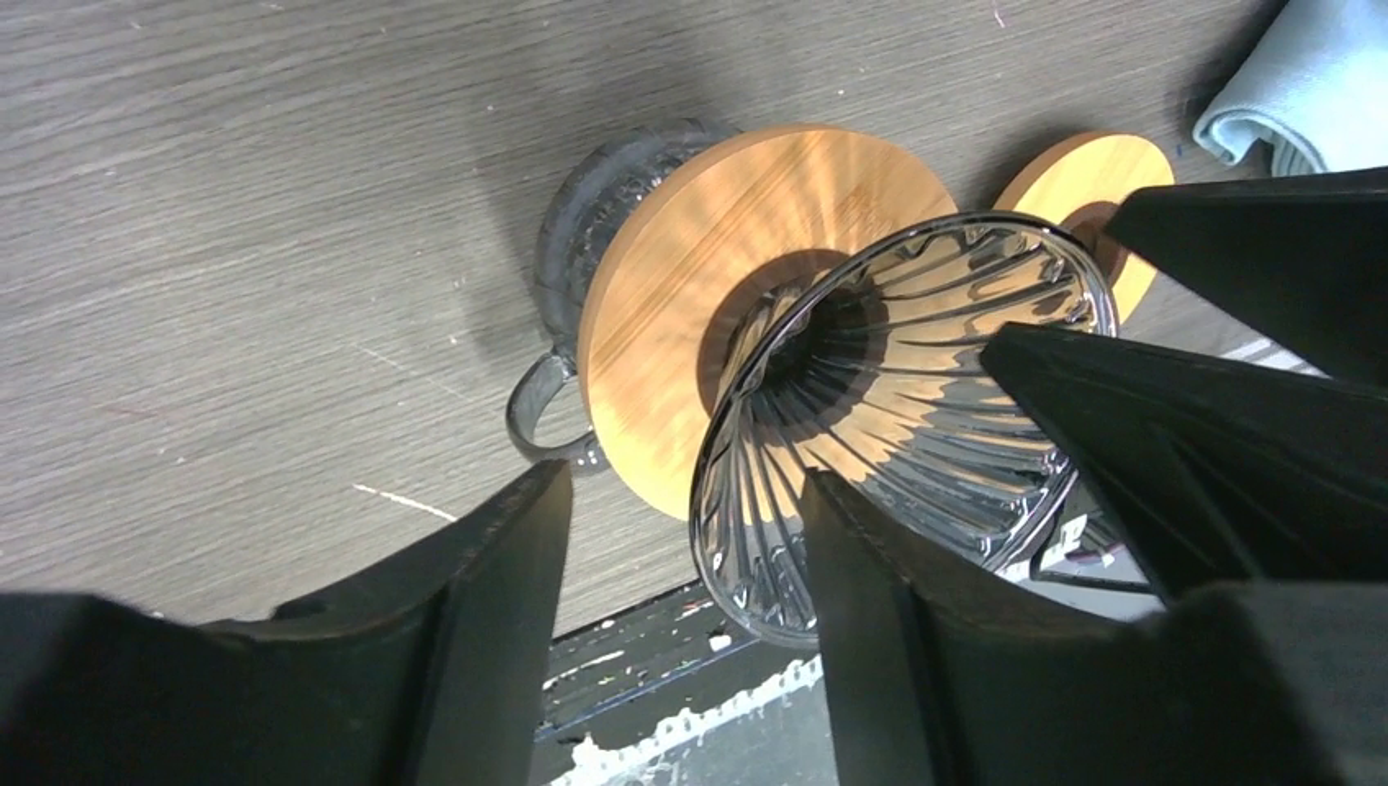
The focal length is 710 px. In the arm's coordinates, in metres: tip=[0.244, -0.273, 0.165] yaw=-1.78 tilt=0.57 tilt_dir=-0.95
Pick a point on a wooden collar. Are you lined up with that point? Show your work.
Wooden collar: pixel (721, 262)
Spot straight below the gripper: (619, 399)
Offset right in the image ~ 0.027 m
Offset up in the image ~ 0.033 m
Image right, in the arm's axes = (cos(yaw), sin(yaw)) = (cos(-1.78), sin(-1.78)) = (-0.208, -0.978)
Image up, in the arm's axes = (-sin(yaw), cos(yaw)) = (0.978, -0.208)
Move = offset right * image right + offset up * image up = 0.027 * (-0.208, -0.978) + 0.033 * (0.978, -0.208) = (0.027, -0.033) m
New position = tip + move = (0.244, -0.273) + (0.027, -0.033) = (0.271, -0.306) m
Distance to move = sqrt(0.027**2 + (-0.033)**2) = 0.043 m
Lined up (within 0.02 m)? 0.043 >= 0.02, so no
